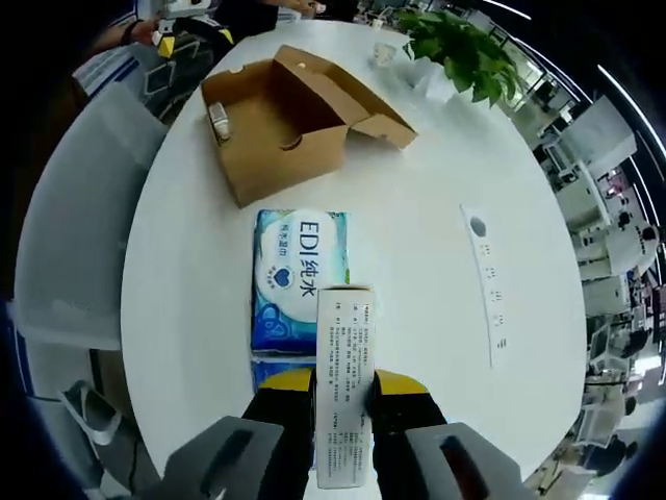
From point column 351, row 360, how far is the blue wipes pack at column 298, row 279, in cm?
11.0 cm

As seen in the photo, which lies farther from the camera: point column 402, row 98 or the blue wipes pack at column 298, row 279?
point column 402, row 98

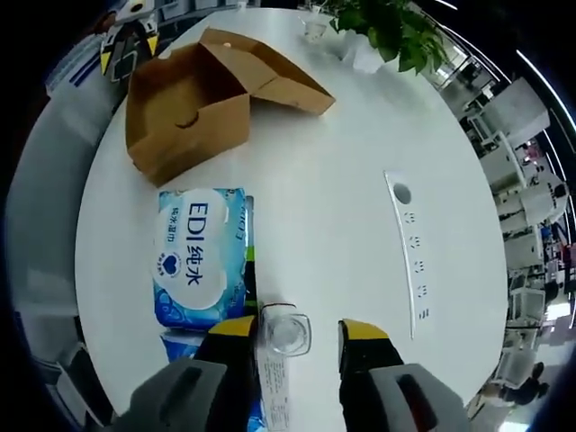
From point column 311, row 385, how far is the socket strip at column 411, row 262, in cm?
23.9 cm

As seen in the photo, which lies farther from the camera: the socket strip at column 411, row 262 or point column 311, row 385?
the socket strip at column 411, row 262

